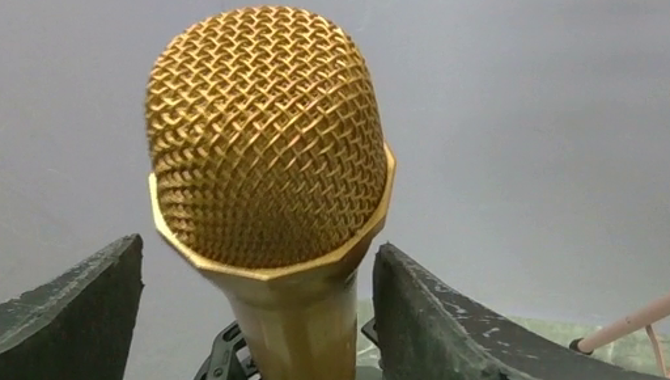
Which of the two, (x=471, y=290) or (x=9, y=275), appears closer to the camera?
(x=9, y=275)

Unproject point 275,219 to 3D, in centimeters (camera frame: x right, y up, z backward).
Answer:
(-1.0, -0.5, -9.7)

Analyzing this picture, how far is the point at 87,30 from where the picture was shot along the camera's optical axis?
375 millimetres

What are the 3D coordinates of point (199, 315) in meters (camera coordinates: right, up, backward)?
(-0.134, -0.123, -0.546)

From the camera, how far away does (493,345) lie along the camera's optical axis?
84 mm

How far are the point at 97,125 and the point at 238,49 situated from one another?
336mm

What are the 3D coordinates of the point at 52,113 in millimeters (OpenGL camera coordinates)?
(-182, 49, -347)

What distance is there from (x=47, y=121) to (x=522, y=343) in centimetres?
34.1

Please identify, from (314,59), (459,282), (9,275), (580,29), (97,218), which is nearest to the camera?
(314,59)

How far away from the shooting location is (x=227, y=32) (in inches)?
3.79

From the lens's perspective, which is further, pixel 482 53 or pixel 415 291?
pixel 482 53

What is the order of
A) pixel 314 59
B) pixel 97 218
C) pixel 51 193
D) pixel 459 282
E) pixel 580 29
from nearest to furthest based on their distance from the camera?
pixel 314 59, pixel 51 193, pixel 97 218, pixel 580 29, pixel 459 282

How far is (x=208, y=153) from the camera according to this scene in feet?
0.29

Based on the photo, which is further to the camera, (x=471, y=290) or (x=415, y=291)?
(x=471, y=290)

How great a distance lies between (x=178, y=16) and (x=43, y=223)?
233mm

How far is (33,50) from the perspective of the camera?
1.081 feet

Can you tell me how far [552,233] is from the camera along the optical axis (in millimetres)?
613

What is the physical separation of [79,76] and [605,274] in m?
0.55

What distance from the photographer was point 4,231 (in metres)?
0.31

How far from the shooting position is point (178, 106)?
0.09m

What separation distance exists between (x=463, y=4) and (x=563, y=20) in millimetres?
86

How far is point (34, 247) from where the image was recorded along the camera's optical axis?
0.34 meters

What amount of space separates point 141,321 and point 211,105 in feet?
1.34
